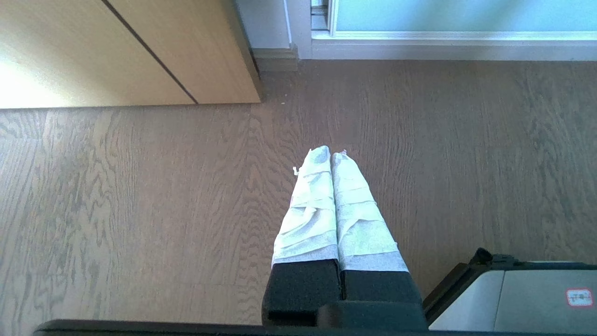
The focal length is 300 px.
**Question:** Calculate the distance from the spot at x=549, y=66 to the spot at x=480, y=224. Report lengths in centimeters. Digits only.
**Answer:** 43.5

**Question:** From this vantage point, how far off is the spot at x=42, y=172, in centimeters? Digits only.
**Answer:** 72.9

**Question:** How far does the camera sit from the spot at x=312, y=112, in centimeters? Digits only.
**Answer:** 73.6

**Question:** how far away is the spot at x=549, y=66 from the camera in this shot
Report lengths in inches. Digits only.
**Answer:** 29.0

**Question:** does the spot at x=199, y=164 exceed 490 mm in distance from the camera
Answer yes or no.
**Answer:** Yes.

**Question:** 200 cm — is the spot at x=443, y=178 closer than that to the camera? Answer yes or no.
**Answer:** Yes.

